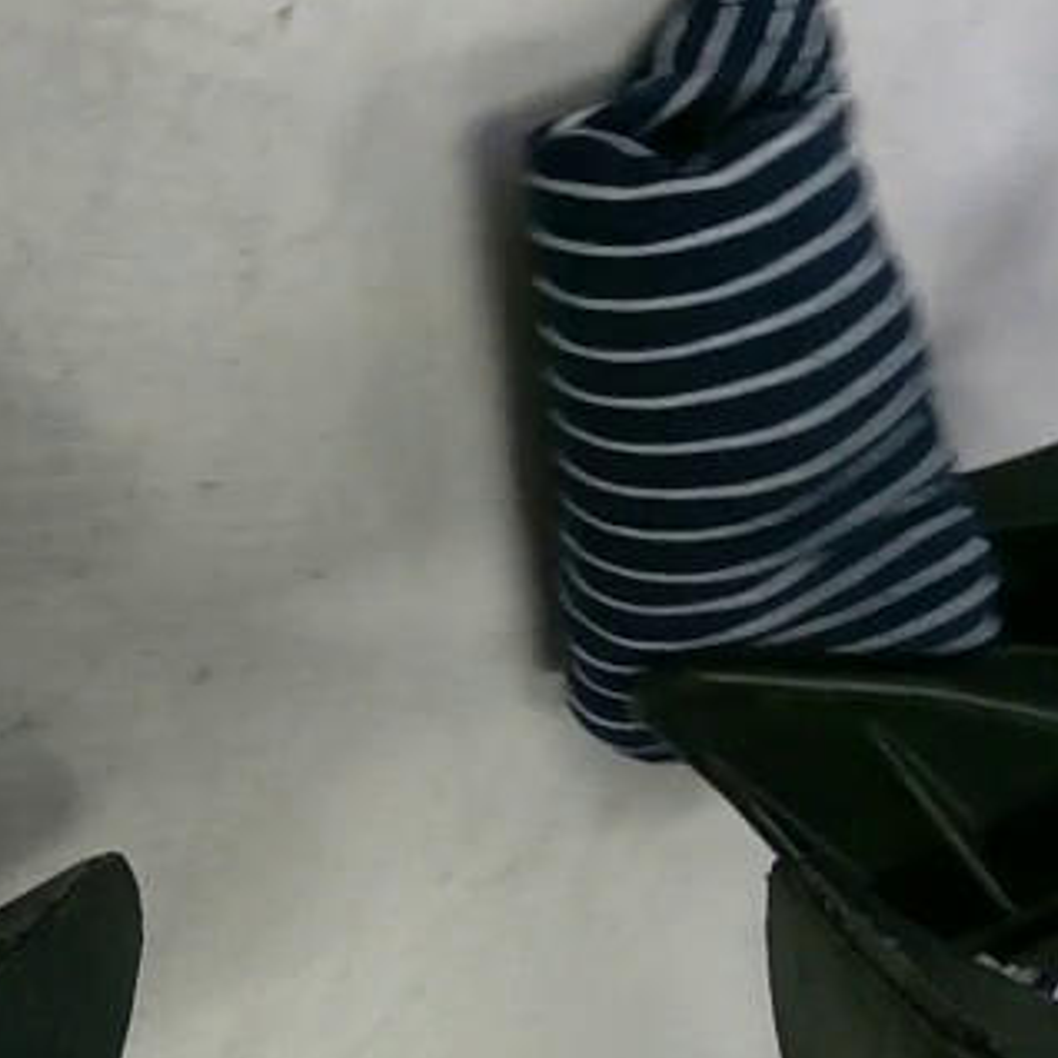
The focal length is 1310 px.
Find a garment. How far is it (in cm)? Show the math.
Position in the image: (760, 497)
Endpoints: (546, 388), (903, 282)
Apparent size = √((903 − 546)² + (388 − 282)²) = 372 px
Actual size ≈ 4.7 cm
Distance = focal length × actual size ÷ apparent size = 1310 × 4.7 ÷ 372 = 16.6 cm
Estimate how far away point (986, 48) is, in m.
0.23
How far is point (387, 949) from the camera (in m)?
0.23
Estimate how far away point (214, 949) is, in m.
0.19
